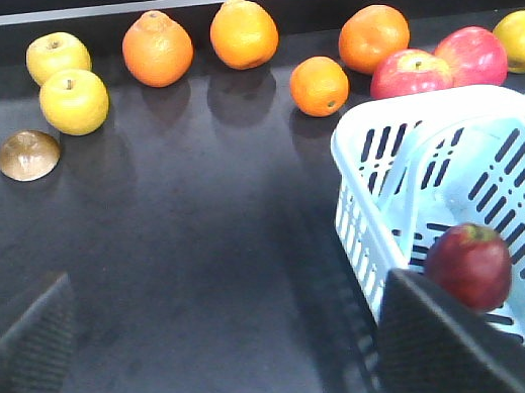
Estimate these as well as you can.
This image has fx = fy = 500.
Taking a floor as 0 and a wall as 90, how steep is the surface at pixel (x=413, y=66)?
10°
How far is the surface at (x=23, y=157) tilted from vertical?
63°
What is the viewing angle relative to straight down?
37°
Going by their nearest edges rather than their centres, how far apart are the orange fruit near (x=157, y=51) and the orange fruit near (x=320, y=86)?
13.8 centimeters
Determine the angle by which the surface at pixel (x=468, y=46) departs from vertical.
64°
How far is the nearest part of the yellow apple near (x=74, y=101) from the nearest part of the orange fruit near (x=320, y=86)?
22.8 centimeters
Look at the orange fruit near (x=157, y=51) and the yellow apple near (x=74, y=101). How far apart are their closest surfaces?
5.7 centimeters
